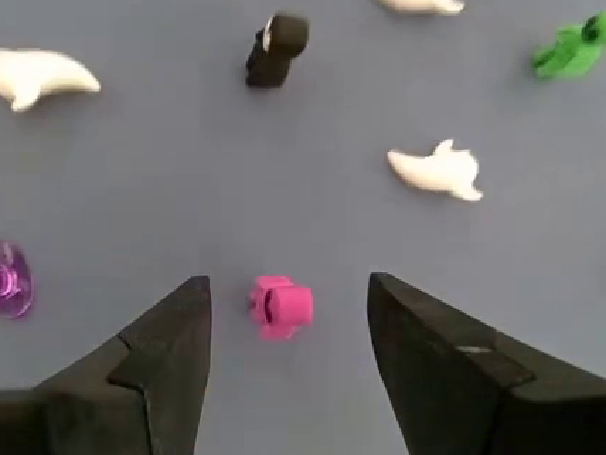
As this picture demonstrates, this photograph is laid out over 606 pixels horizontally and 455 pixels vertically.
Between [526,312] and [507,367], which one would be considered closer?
[507,367]

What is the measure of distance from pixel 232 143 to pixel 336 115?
0.135 feet

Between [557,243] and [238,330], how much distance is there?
13.5cm

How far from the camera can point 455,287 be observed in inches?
7.11

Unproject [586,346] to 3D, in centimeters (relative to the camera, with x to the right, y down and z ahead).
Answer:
(11.0, 4.7, 19.7)

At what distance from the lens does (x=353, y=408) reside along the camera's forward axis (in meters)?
0.16

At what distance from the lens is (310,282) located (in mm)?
161

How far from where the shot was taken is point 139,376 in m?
0.06

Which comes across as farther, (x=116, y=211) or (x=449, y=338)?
(x=116, y=211)

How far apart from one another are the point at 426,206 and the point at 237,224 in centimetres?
7.4

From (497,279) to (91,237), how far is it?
0.491 feet

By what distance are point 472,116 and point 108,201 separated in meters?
0.14

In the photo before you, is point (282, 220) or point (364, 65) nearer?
point (282, 220)

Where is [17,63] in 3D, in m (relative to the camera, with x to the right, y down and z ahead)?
(-0.086, -0.050, 0.129)

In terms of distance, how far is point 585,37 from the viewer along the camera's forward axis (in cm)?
18.6

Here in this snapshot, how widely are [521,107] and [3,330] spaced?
211 mm

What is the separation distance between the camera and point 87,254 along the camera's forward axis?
0.451 feet

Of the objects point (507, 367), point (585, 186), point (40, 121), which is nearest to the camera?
point (507, 367)

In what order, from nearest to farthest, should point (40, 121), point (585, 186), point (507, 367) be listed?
point (507, 367) → point (40, 121) → point (585, 186)

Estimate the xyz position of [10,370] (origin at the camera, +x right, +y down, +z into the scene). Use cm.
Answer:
(-8.6, 4.2, 12.5)

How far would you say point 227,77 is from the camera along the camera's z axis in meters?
0.16

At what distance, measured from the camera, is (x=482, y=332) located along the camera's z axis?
0.08 m

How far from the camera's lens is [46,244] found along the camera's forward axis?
13.4 cm
